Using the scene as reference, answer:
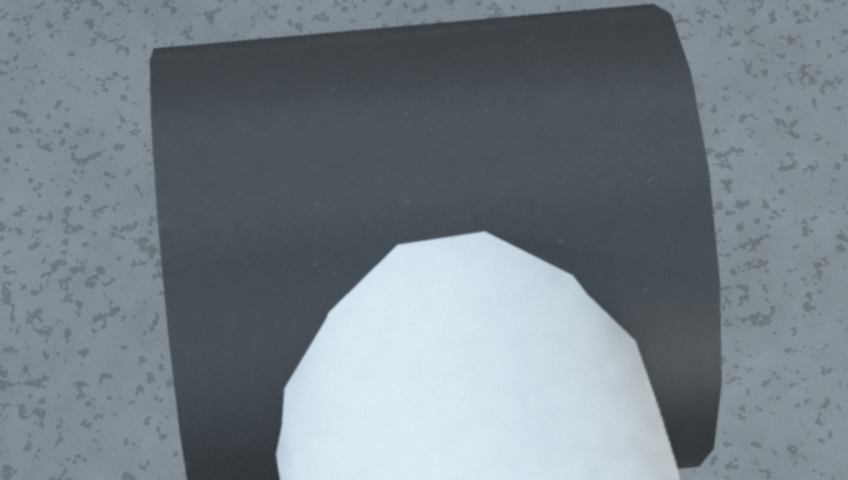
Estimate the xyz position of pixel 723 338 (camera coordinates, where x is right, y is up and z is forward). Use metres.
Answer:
(0.128, -0.042, 1.064)

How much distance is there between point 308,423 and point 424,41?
94mm

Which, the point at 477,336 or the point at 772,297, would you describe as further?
the point at 772,297

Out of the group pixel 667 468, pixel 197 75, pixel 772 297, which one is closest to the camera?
pixel 667 468

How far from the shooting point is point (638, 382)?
20.54 inches

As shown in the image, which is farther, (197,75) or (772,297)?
(772,297)

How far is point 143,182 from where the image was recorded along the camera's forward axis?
1.100m

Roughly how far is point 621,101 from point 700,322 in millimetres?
51

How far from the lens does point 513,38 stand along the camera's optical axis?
0.556 metres

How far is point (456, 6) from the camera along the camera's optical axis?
114.5cm

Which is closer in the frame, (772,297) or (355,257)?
(355,257)

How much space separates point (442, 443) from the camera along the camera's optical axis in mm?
489

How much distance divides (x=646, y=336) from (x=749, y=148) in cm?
58.7

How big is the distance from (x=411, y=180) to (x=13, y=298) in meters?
0.572

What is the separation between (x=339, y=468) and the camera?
0.502 m

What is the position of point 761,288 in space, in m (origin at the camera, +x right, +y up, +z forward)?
(0.146, -0.021, 1.076)

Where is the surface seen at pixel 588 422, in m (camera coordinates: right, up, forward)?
(0.033, -0.036, 0.497)

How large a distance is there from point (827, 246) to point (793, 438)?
0.094 metres

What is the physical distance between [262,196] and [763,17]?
0.651 metres

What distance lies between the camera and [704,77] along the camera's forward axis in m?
1.127

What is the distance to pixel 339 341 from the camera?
51.9cm

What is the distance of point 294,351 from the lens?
0.528 metres

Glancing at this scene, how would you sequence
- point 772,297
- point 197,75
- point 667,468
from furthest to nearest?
1. point 772,297
2. point 197,75
3. point 667,468
